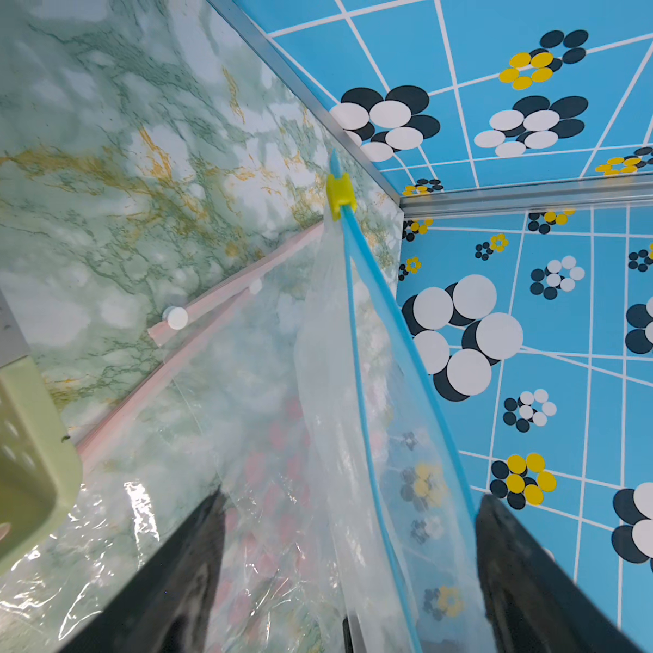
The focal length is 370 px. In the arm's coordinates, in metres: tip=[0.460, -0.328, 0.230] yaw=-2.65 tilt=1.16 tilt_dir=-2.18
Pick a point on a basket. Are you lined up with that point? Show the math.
Basket: at (19, 430)
Going straight down, the gripper lands at: (71, 432)
Offset right in the picture ≈ -0.014 m
Offset up in the picture ≈ 0.004 m
Picture right, in the arm's axes = (cos(yaw), sin(yaw)) = (cos(-2.65), sin(-2.65)) = (-0.882, -0.472)
Picture up, in the arm's axes = (-sin(yaw), cos(yaw)) = (0.472, -0.882)
Move = offset right × picture right + offset up × picture up = -0.014 × (-0.882, -0.472) + 0.004 × (0.472, -0.882) = (0.014, 0.003) m
Goal = tip + move = (0.460, -0.328) + (0.014, 0.003) = (0.474, -0.325) m
Length of the move = √(0.014² + 0.003²) = 0.014 m
Lined up (within 0.02 m)? 0.014 < 0.02, so yes
